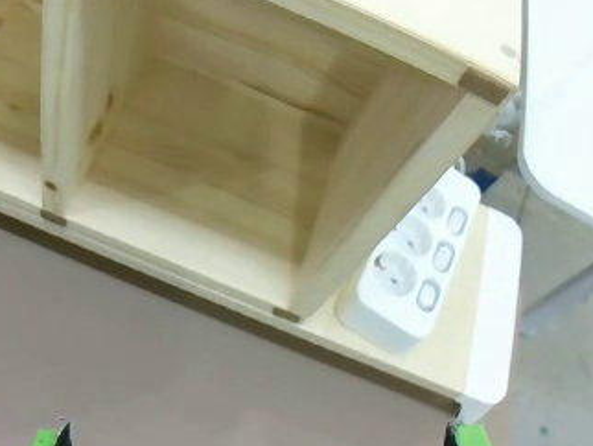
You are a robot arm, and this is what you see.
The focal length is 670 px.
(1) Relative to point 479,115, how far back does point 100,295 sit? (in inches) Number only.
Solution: 9.0
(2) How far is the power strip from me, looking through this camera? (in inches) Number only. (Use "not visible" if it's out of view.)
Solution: 20.2
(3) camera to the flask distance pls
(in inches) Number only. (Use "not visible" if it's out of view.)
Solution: not visible
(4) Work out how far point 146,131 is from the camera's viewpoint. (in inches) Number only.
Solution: 20.6
